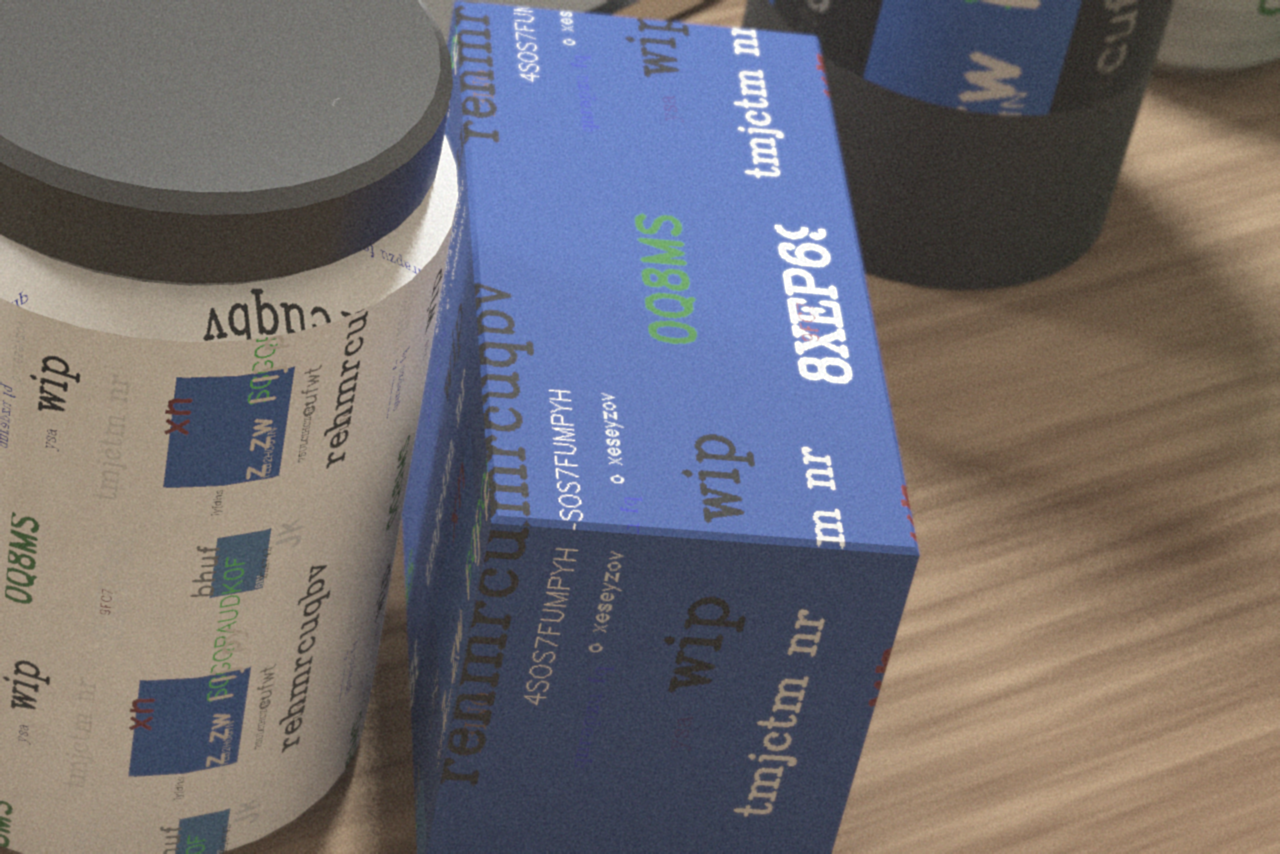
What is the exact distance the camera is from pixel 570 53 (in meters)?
0.593

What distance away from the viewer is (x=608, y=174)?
0.571 meters

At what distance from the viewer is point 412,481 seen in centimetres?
60.5

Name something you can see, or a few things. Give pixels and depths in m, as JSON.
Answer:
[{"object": "box", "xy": [647, 451], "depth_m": 0.523}]

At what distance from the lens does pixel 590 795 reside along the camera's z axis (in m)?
0.543

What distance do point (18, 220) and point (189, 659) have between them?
2.88 inches

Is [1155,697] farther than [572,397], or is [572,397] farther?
[1155,697]

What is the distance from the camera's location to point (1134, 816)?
593mm

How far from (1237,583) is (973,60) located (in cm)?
10.2

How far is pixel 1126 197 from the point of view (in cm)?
72.2

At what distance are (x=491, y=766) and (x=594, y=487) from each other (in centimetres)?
4.8

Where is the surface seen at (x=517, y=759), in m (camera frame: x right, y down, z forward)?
(-0.017, 0.047, 0.537)

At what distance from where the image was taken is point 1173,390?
26.71 inches

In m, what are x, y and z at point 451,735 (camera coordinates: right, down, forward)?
(-0.027, 0.044, 0.533)

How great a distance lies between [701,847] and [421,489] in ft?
0.257

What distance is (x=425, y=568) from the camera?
578 millimetres

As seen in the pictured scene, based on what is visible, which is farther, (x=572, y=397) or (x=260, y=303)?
(x=572, y=397)
